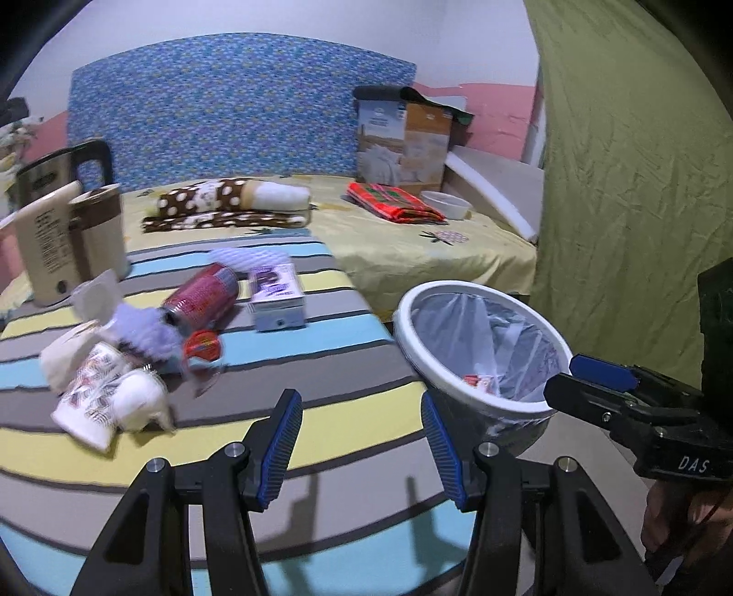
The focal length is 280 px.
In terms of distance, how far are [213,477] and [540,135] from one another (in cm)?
147.4

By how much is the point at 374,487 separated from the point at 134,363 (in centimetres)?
21.0

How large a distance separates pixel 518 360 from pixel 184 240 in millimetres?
765

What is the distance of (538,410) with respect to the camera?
218mm

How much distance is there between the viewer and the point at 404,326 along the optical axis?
296mm

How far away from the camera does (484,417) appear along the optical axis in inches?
9.13

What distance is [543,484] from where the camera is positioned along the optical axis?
2.38 inches

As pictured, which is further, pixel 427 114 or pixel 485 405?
pixel 427 114

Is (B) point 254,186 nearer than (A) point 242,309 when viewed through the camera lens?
No

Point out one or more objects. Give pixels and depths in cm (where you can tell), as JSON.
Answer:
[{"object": "green curtain", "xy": [641, 183]}, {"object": "cardboard box", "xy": [403, 142], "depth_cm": 105.5}, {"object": "white bin", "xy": [458, 287], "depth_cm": 40.6}, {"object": "dark handle", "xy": [73, 229]}, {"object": "striped table", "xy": [320, 439], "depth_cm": 18.3}, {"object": "red can", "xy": [200, 297], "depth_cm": 22.3}]

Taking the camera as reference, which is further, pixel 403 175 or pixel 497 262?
pixel 403 175

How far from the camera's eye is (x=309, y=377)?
0.230 meters

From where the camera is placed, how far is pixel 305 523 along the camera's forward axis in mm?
133

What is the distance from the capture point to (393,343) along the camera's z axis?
11.20 inches

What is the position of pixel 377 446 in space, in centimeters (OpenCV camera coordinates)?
(1.0, 8.9, 18.5)

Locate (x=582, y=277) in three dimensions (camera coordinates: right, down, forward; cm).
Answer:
(80.8, -16.2, 79.9)

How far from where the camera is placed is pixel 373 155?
1.254 metres

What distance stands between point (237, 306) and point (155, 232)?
582 mm
